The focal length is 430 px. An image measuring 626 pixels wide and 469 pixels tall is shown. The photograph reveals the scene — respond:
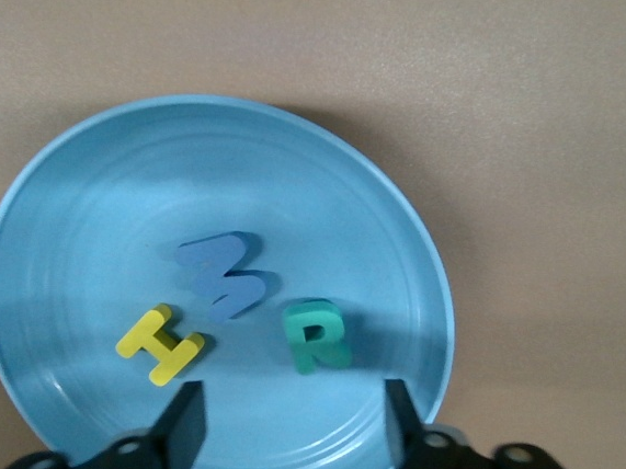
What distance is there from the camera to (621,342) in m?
0.187

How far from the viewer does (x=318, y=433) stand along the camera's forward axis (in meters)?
0.204

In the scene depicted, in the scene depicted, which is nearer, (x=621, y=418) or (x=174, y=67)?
(x=174, y=67)

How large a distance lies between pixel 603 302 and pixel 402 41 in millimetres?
142

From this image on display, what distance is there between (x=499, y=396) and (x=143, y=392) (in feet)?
0.568

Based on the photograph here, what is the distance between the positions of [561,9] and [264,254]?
0.150 m

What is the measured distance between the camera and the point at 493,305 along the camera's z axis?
7.38 inches

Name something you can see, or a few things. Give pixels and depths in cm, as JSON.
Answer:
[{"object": "blue plate", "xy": [102, 185], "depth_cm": 17.9}]

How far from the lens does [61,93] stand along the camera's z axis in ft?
0.587

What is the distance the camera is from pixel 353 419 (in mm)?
200

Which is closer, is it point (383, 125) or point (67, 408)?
point (383, 125)

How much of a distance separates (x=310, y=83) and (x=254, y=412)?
15.5cm

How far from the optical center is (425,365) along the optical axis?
0.179 metres

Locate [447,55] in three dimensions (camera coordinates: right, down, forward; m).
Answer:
(0.052, -0.069, 0.163)

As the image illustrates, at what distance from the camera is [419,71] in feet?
0.544

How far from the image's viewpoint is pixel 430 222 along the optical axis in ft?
0.593

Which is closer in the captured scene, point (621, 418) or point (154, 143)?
point (154, 143)

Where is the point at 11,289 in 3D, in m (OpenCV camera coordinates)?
(-0.130, 0.024, 0.183)
